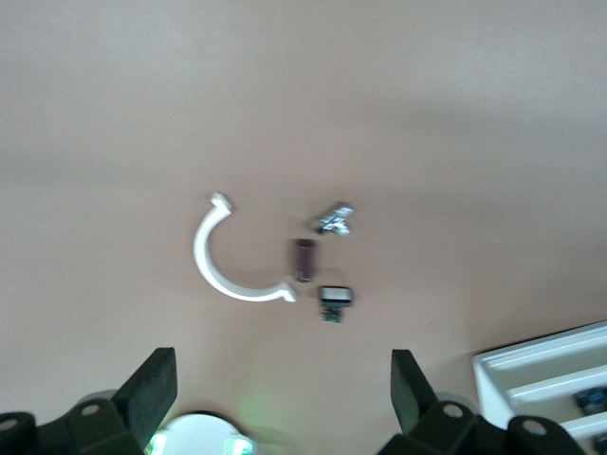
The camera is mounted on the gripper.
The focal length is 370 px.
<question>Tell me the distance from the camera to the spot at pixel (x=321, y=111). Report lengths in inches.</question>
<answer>The estimated depth of the spot at pixel (x=321, y=111) from the camera is 19.0 inches.</answer>
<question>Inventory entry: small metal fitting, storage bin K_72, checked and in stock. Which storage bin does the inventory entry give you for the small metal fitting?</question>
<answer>The small metal fitting is in storage bin K_72.</answer>
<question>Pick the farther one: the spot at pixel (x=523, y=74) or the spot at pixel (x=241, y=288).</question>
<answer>Of the pair the spot at pixel (x=523, y=74) and the spot at pixel (x=241, y=288), the one farther out is the spot at pixel (x=241, y=288).</answer>
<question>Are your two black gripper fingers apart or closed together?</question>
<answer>Apart</answer>
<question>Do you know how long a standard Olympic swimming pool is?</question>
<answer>A standard Olympic swimming pool is 50 metres long.</answer>
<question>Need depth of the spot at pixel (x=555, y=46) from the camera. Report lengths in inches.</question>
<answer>Relative to the camera, the spot at pixel (x=555, y=46) sits at a depth of 18.0 inches.</answer>
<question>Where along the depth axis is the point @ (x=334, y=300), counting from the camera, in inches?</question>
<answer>The point @ (x=334, y=300) has a depth from the camera of 22.4 inches.</answer>
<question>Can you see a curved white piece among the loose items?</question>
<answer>Yes, there is a curved white piece among them.</answer>
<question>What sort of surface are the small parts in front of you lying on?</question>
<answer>A plain, pale beige surface</answer>
